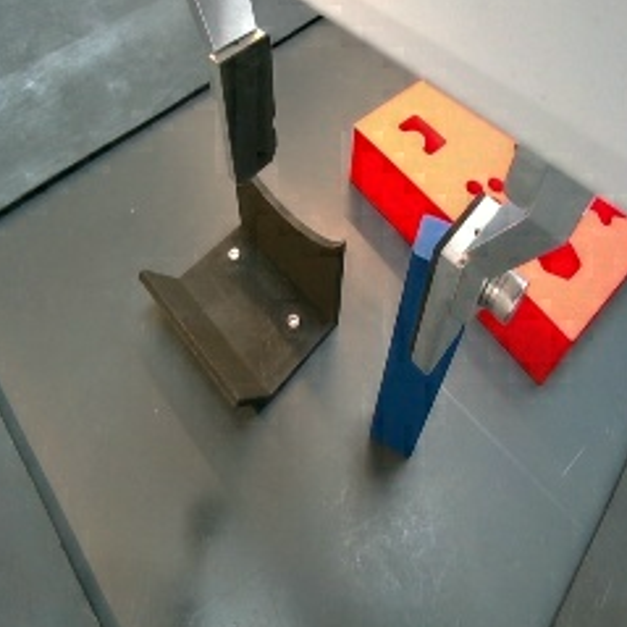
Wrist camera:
Q: What's the camera's distance to the spot at x=609, y=56? Answer in inches.
A: It's 2.4 in away.
Q: What's the camera's distance to the spot at x=289, y=331? Answer in inches.
A: It's 13.1 in away.
Q: What's the camera's distance to the block at x=397, y=379? Answer in inches.
A: It's 9.5 in away.
Q: What's the camera's distance to the spot at x=85, y=465? Answer in inches.
A: It's 11.3 in away.
